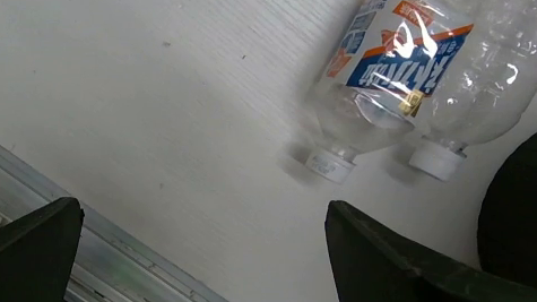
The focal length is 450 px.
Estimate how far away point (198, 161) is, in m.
0.340
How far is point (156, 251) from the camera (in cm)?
35.2
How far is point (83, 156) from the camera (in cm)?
33.4
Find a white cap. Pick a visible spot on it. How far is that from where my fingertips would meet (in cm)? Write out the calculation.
Where the fingertips would meet: pixel (200, 209), depth ~ 14.9 cm
White cap: pixel (434, 160), depth ~ 30.5 cm
Forward = object depth - fingertip depth = 30.5 - 14.9 = 15.6 cm
Right of the fingertips ~ 15.6 cm
Down from the fingertips ~ -1.6 cm
Total distance = sqrt(forward**2 + right**2 + down**2) = sqrt(15.6**2 + 15.6**2 + (-1.6)**2) = 22.1 cm
